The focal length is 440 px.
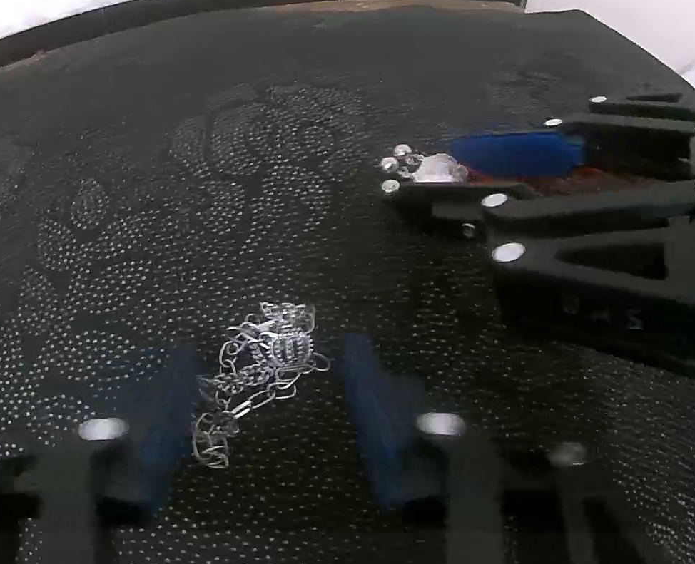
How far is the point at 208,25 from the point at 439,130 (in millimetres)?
174

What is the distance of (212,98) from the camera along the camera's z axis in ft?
0.648

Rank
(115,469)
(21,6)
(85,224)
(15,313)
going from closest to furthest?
1. (115,469)
2. (15,313)
3. (85,224)
4. (21,6)

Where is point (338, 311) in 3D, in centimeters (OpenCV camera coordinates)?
(-0.3, 0.9, 14.1)

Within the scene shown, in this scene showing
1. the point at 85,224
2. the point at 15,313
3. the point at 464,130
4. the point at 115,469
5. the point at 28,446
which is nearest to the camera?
the point at 115,469

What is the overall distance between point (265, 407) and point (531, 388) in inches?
3.31

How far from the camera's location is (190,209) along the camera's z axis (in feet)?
0.514

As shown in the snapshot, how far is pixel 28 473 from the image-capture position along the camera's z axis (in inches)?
2.34

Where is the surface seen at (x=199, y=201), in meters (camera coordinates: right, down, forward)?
(-0.057, -0.031, 0.160)

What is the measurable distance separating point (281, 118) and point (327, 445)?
0.144 meters

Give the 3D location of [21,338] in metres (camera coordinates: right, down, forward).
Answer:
(-0.109, 0.023, 0.118)

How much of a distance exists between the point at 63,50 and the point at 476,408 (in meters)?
0.322

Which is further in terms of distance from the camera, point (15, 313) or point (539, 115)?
point (539, 115)

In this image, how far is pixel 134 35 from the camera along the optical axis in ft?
0.777

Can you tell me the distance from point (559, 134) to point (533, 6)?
1.811 meters

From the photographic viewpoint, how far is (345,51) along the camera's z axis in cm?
23.3

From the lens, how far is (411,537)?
10.5cm

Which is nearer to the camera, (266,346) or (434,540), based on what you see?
(434,540)

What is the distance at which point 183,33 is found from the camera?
239mm

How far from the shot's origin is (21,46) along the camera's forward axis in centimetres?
98.6

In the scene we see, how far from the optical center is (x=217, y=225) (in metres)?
0.154

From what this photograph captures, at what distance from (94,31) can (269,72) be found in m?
1.340

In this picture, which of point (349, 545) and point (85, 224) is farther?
point (85, 224)
